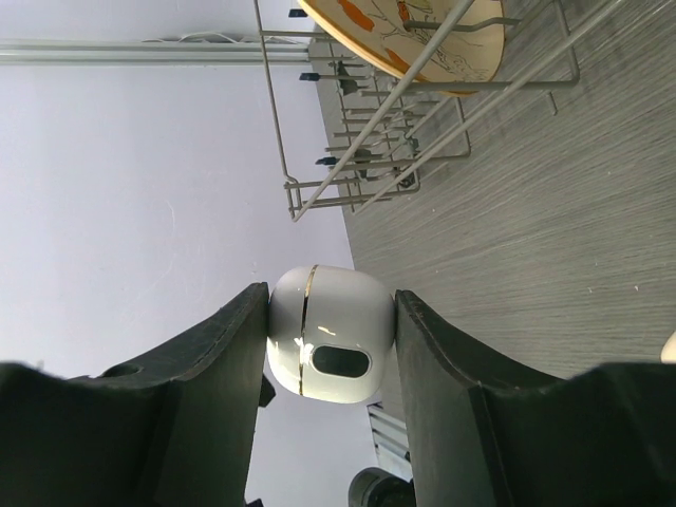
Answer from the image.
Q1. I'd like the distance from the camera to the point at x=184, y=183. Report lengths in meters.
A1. 0.752 m

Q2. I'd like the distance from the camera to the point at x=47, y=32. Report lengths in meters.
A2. 0.682 m

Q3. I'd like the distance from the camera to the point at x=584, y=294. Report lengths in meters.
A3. 0.306 m

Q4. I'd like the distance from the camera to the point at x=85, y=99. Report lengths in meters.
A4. 0.722 m

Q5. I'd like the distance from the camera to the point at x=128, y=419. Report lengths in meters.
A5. 0.049 m

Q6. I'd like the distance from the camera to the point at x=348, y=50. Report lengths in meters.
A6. 0.631 m

